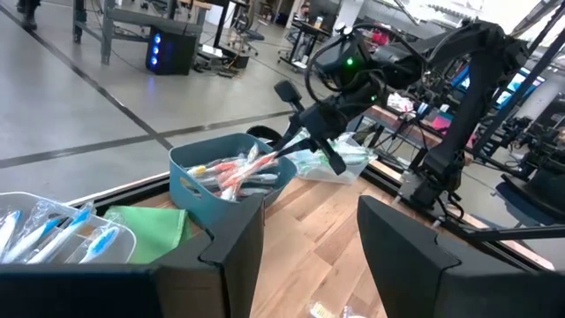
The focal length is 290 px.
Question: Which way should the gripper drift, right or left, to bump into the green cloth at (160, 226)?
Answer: Left.

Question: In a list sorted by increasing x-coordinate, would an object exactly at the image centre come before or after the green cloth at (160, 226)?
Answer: After.

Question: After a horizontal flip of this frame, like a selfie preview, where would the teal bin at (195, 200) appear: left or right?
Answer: Right.

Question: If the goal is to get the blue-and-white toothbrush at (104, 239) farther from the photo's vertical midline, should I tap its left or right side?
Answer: Right.

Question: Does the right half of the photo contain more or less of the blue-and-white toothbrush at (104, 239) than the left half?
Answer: Less.

